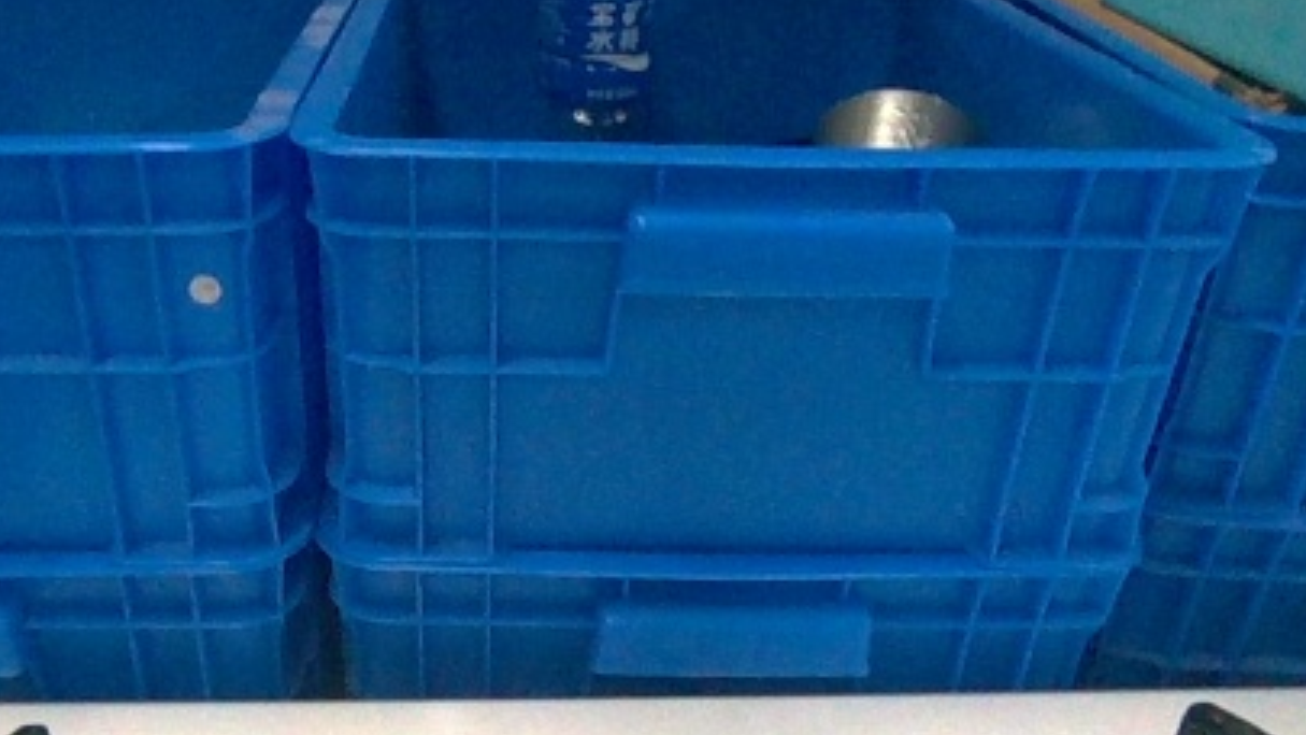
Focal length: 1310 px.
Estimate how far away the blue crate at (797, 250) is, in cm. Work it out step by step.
Actual size ~ 29.3 cm
Endpoints: (323, 247), (1216, 253)
Size in pixels = sqrt((1216 - 323)**2 + (253 - 247)**2) = 893 px
Distance = focal length * actual size / size in pixels = 1310 * 29.3 / 893 = 43.0 cm
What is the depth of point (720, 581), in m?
0.488
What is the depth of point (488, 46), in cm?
77.2
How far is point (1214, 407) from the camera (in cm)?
50.2
